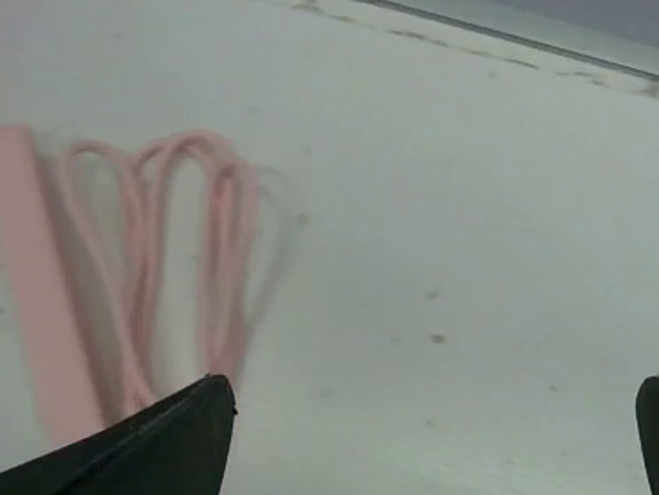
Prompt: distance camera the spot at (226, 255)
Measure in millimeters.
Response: Approx. 429 mm.

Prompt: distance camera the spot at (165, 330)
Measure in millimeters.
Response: Approx. 416 mm.

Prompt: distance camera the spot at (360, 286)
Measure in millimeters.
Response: Approx. 414 mm.

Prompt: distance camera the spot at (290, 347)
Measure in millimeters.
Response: Approx. 405 mm.

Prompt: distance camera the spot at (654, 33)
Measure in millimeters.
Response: Approx. 447 mm.

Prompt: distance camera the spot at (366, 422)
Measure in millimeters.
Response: Approx. 385 mm.

